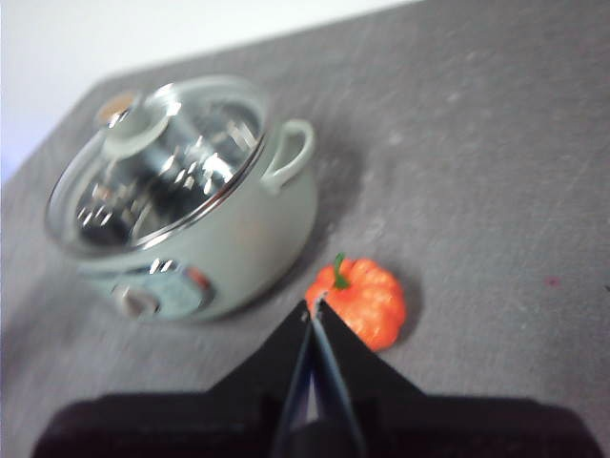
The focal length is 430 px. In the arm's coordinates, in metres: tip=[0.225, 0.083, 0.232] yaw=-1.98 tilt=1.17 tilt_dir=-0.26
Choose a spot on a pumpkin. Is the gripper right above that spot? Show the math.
Pumpkin: pixel (364, 301)
Spot straight below the gripper: below the image
Gap right in the image: about -0.013 m
Gap up in the image: about 0.115 m
Image right, in the arm's axes = (cos(yaw), sin(yaw)) = (cos(-1.98), sin(-1.98)) = (-0.398, -0.917)
Image up, in the arm's axes = (-sin(yaw), cos(yaw)) = (0.917, -0.398)
Move = gap right * image right + gap up * image up = -0.013 * (-0.398, -0.917) + 0.115 * (0.917, -0.398) = (0.111, -0.034) m
Target = tip + move = (0.225, 0.083) + (0.111, -0.034) = (0.336, 0.049) m
Length of the move = sqrt(0.111^2 + (-0.034)^2) = 0.116 m
Lined up (within 0.02 m)? 0.116 >= 0.02, so no
